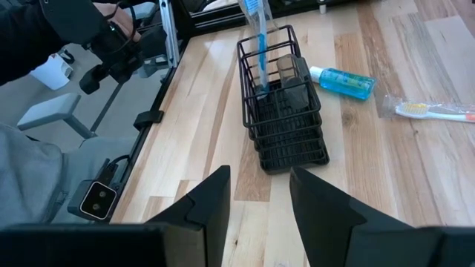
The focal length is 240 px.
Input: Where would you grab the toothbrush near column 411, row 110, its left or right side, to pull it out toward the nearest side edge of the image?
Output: Right.
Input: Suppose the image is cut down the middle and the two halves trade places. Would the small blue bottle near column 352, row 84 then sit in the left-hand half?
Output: Yes.
